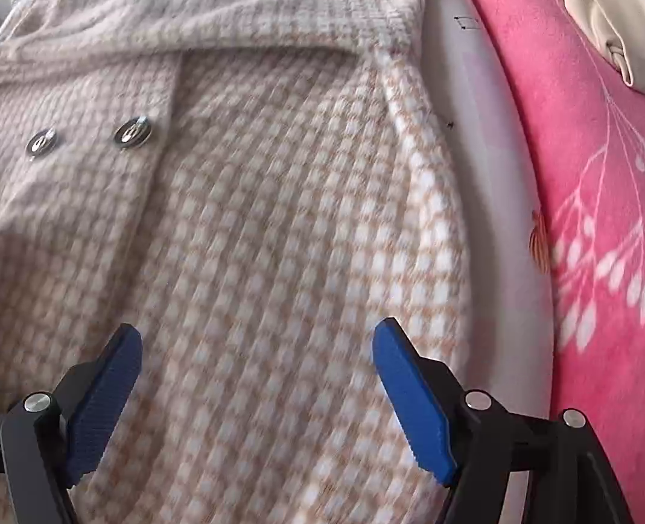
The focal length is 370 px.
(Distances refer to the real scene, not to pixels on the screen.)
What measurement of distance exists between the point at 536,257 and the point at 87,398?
0.697 feet

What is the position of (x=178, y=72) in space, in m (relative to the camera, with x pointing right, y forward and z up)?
(-0.100, 0.228, 0.138)

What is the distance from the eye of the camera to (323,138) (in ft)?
0.679

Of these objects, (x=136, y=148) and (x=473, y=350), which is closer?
(x=473, y=350)

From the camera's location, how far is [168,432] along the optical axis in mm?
148

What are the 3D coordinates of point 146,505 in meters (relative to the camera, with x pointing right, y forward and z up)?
(-0.076, 0.133, -0.118)

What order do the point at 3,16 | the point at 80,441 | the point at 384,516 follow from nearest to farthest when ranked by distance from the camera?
the point at 80,441, the point at 384,516, the point at 3,16

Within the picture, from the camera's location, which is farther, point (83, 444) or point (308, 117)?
point (308, 117)

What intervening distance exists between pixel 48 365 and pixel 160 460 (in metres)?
0.074

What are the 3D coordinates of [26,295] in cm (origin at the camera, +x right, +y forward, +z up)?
(-15.9, 15.5, -2.2)

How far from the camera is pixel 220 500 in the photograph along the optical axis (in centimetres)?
13.6

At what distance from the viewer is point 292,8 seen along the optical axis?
9.10 inches

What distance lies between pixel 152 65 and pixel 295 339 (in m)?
0.225

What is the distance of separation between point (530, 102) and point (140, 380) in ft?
1.044

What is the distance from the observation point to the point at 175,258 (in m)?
0.178

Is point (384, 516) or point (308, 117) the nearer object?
point (384, 516)

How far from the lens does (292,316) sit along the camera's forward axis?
17.2 centimetres

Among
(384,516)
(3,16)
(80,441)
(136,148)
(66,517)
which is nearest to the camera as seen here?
(66,517)

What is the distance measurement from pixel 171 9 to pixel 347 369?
11.20 inches

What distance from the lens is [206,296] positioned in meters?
0.171

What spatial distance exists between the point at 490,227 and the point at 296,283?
109mm

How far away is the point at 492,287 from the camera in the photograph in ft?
0.578

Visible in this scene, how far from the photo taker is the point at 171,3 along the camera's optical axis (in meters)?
0.230
